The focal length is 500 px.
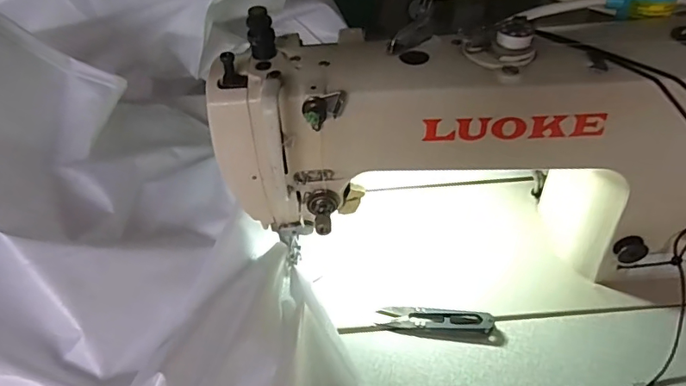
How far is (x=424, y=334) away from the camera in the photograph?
1.458 ft

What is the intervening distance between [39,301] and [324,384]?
23.9 centimetres

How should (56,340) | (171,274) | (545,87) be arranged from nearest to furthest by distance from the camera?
(545,87), (56,340), (171,274)

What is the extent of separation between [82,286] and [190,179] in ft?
0.563

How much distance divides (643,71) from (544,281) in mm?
226

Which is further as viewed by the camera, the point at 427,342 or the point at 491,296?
the point at 491,296

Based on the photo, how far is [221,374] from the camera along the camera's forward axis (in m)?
0.378

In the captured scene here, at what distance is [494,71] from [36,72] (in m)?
0.420

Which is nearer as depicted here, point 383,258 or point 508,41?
point 508,41

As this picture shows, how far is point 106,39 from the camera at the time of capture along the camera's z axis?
752 millimetres

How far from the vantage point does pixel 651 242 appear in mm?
440

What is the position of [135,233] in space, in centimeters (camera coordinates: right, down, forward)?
(-20.0, 3.9, 48.4)

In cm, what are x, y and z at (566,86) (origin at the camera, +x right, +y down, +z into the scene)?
(15.1, -7.2, 34.0)

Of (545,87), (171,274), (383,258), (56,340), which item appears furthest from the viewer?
(383,258)

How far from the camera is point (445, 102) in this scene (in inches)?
13.42

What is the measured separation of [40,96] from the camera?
1.561 ft

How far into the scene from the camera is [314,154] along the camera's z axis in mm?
366

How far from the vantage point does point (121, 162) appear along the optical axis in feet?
1.722

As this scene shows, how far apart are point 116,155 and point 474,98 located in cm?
37.6

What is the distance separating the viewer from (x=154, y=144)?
57.0cm

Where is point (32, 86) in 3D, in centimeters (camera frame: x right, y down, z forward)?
(-29.3, -10.0, 47.3)

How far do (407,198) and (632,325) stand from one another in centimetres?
25.6

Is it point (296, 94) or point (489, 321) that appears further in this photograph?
point (489, 321)
